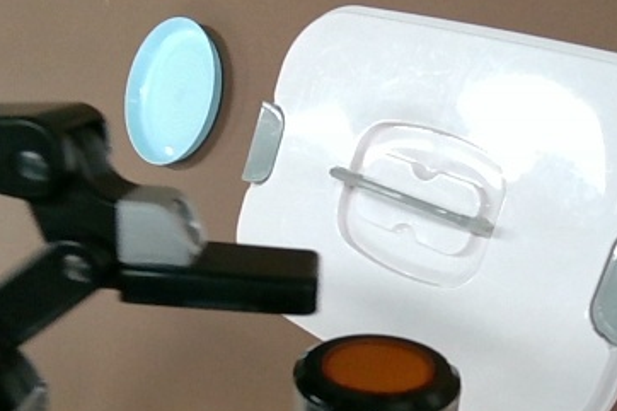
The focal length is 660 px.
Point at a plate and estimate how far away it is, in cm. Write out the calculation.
Position in the image: (176, 74)
Edge pixels: (159, 165), (188, 19)
Span in the image = √((188 - 159)² + (165 - 19)²) = 149 px
True span ≈ 18.3 cm
Depth = focal length × true span / span in the image = 660 × 18.3 / 149 = 81.1 cm
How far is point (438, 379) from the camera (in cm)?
13.2
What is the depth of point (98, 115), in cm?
19.0
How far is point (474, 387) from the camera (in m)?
0.41
